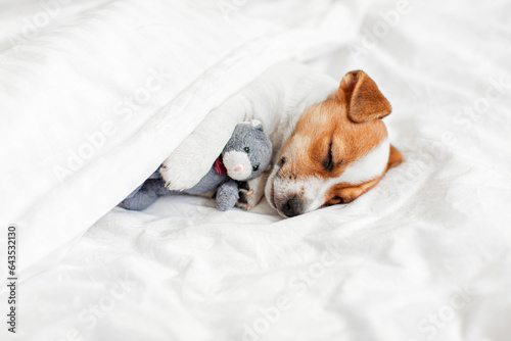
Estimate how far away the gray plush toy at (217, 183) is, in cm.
63.6
